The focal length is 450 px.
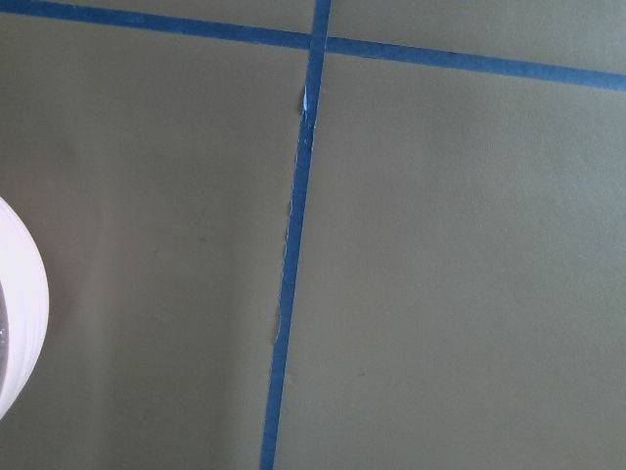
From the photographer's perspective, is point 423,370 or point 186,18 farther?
point 423,370

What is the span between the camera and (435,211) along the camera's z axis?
312 mm

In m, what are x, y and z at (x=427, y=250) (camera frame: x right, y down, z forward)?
(0.079, 0.012, 0.315)

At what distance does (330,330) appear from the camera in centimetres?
32.1

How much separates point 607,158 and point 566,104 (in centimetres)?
4.7

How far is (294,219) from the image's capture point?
313 millimetres

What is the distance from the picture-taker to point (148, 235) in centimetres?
31.3

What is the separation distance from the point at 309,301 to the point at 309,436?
0.100 m

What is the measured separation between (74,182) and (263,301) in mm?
152

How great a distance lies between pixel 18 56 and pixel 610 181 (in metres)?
0.411

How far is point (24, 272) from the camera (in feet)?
0.813

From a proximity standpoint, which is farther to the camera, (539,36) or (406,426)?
(406,426)

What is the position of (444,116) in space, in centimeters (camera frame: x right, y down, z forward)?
(8.8, -7.9, 30.6)

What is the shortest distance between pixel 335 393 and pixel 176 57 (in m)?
0.257

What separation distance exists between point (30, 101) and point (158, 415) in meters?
0.235

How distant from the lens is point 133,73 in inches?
11.89

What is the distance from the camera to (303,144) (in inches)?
12.10

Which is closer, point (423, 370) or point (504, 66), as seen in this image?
point (504, 66)

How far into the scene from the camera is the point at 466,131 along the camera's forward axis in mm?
307

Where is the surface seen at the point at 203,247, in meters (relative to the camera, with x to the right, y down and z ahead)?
(-0.077, 0.010, 0.314)

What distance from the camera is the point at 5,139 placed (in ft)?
1.003
